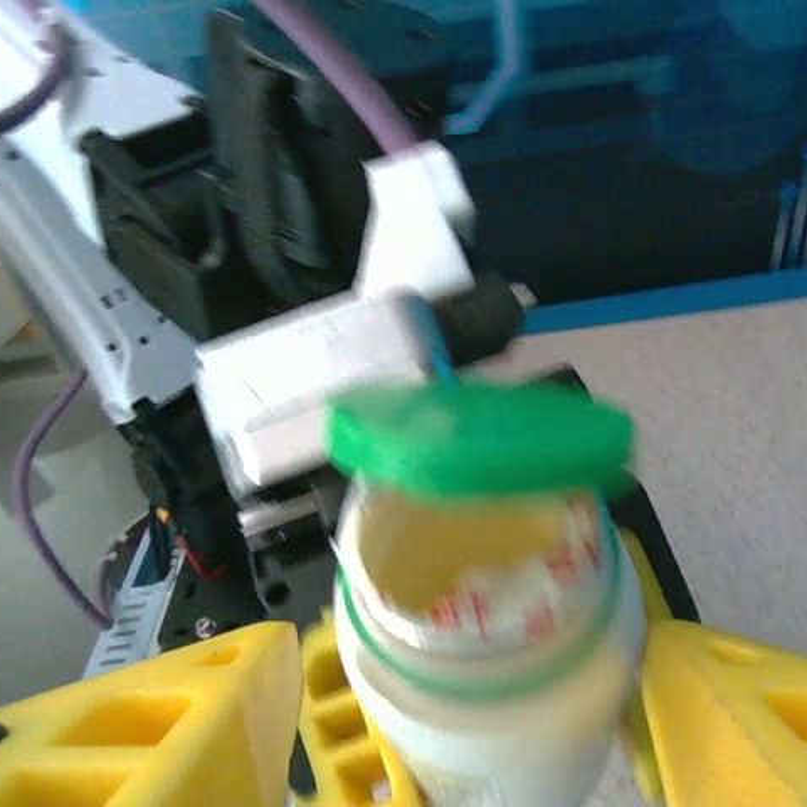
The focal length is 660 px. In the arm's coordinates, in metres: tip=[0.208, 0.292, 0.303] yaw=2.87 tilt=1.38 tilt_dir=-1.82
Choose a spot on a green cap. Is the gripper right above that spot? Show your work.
Green cap: pixel (479, 437)
Going straight down, the gripper lands at: (471, 654)
Offset right in the picture ≈ 0.005 m
Offset up in the picture ≈ 0.002 m
Picture right, in the arm's axes = (cos(yaw), sin(yaw)) = (cos(2.87), sin(2.87)) = (-0.963, 0.268)
Picture up, in the arm's axes = (-sin(yaw), cos(yaw)) = (-0.268, -0.963)
Move = offset right × picture right + offset up × picture up = 0.005 × (-0.963, 0.268) + 0.002 × (-0.268, -0.963) = (-0.005, -0.001) m
Target = tip + move = (0.208, 0.292) + (-0.005, -0.001) = (0.203, 0.291) m
Length of the move = √((-0.005)² + (-0.001)²) = 0.005 m
Lined up (within 0.02 m)? 0.005 < 0.02, so yes
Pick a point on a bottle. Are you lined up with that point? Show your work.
Bottle: pixel (490, 614)
Going straight down, the gripper lands at: (471, 654)
Offset right in the picture ≈ 0.004 m
Offset up in the picture ≈ -0.003 m
Picture right, in the arm's axes = (cos(yaw), sin(yaw)) = (cos(2.87), sin(2.87)) = (-0.963, 0.268)
Picture up, in the arm's axes = (-sin(yaw), cos(yaw)) = (-0.268, -0.963)
Move = offset right × picture right + offset up × picture up = 0.004 × (-0.963, 0.268) + (-0.003) × (-0.268, -0.963) = (-0.003, 0.004) m
Target = tip + move = (0.208, 0.292) + (-0.003, 0.004) = (0.205, 0.296) m
Length of the move = √((-0.003)² + 0.004²) = 0.005 m
Lined up (within 0.02 m)? 0.005 < 0.02, so yes
